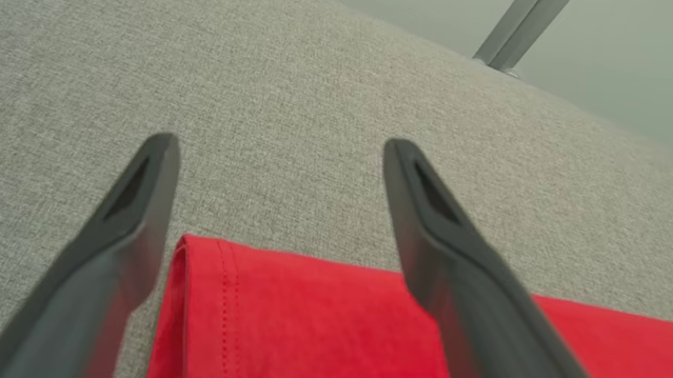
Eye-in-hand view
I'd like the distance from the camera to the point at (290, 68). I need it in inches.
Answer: 11.8 inches
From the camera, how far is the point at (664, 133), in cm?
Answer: 84.9 centimeters
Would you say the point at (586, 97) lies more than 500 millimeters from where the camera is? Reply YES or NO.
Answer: YES
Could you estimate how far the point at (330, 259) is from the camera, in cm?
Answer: 22.1 centimeters
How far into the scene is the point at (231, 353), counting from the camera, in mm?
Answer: 171 millimeters
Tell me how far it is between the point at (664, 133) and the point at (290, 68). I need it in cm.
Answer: 76.1 centimeters
